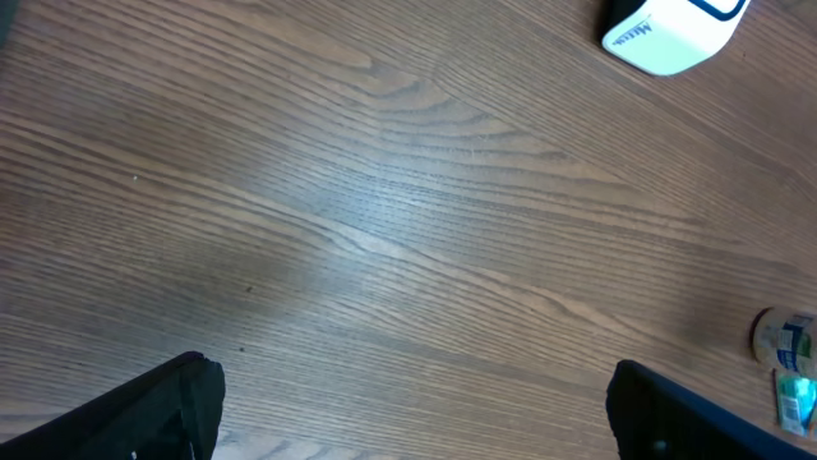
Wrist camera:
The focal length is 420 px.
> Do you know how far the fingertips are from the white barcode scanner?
36.8 centimetres
